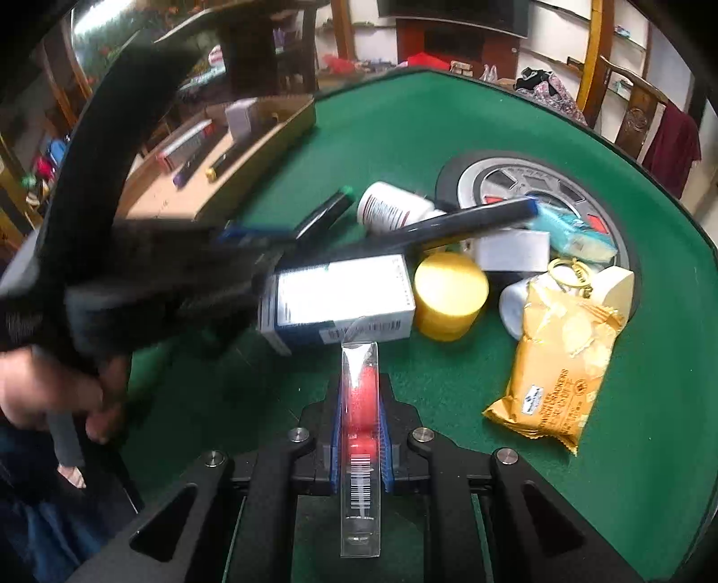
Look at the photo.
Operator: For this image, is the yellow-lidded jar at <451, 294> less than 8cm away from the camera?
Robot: No.
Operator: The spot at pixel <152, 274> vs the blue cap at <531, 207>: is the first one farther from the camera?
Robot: No.
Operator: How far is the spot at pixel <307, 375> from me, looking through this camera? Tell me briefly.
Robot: That's 14.9cm.
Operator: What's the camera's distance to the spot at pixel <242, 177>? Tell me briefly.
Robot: It's about 22.9cm away.
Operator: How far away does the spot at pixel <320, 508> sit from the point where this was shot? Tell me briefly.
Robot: I'd estimate 11.1cm.
